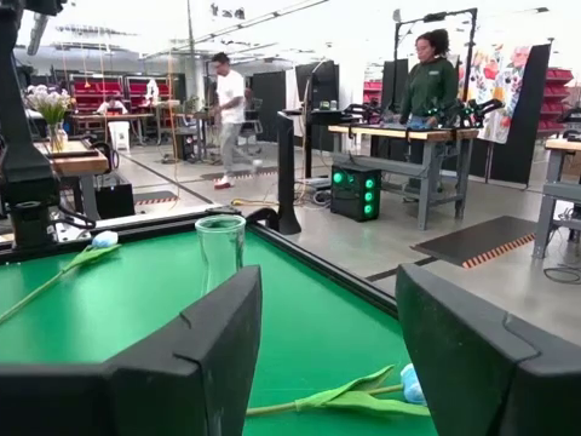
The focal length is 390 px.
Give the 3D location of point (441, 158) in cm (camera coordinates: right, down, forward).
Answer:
(130.4, -51.8, 339.2)

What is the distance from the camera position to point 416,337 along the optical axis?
0.09 meters

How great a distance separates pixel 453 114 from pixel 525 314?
1915 mm

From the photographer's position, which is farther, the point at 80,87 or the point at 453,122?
the point at 80,87

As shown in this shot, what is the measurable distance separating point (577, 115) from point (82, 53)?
5112 mm

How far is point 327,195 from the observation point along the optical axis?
433.1 cm

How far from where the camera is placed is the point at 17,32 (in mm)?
595

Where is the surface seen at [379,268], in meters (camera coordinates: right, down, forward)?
(0.598, 0.337, 2.643)

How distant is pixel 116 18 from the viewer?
482.0cm

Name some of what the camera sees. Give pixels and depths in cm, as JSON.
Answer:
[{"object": "bottle", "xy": [220, 247], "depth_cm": 34.6}, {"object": "blue tulip", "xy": [407, 386], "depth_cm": 32.3}]

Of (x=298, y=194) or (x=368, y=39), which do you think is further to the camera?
(x=368, y=39)

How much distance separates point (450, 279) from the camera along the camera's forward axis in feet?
8.09

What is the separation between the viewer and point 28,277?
58.7 cm

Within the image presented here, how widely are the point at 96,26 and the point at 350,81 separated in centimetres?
321.1

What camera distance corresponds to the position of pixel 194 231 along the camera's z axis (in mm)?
792

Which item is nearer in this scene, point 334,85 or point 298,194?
point 334,85

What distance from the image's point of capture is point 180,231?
31.07 inches

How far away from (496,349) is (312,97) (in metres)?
3.85
